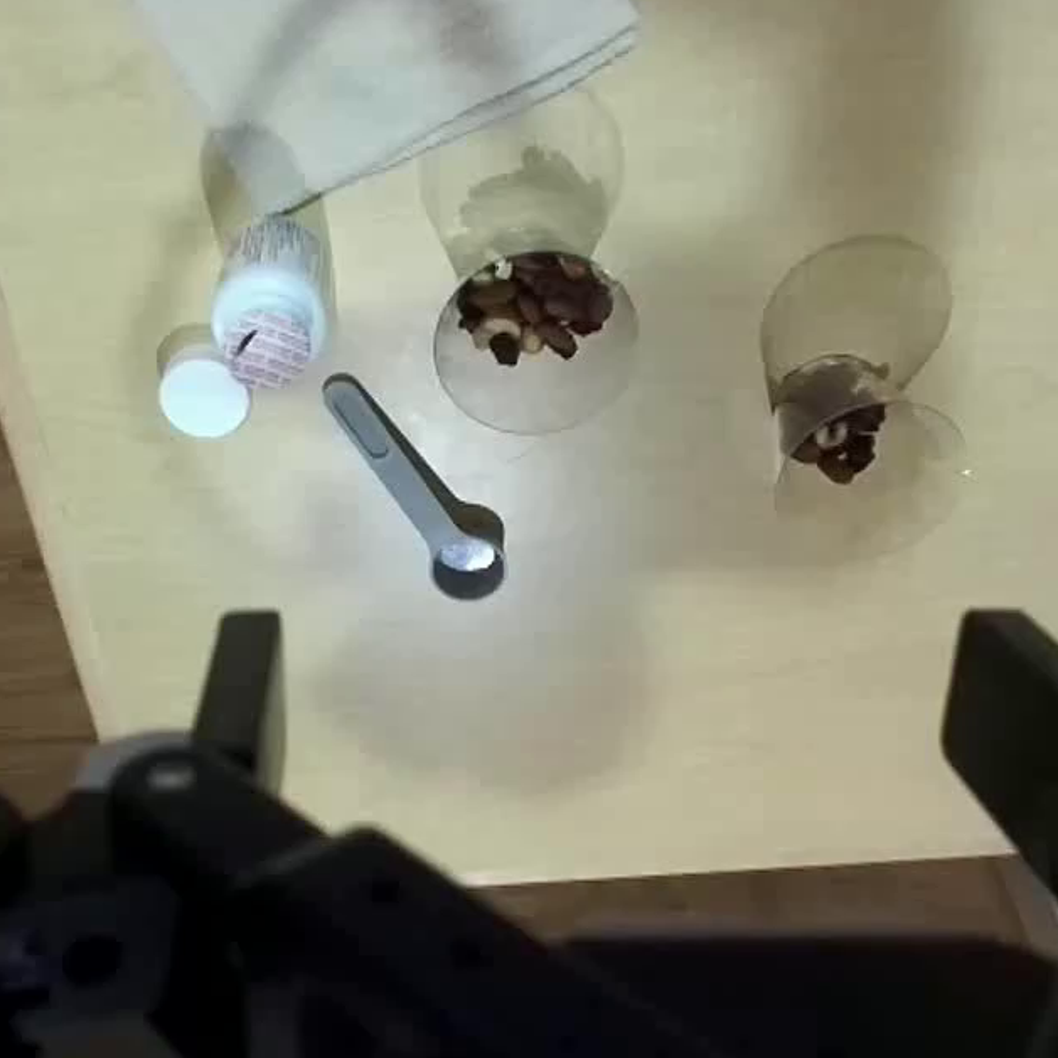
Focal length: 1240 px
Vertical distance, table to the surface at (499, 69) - 22 mm.
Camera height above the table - 540 mm.
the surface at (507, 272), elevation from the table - 30 mm.
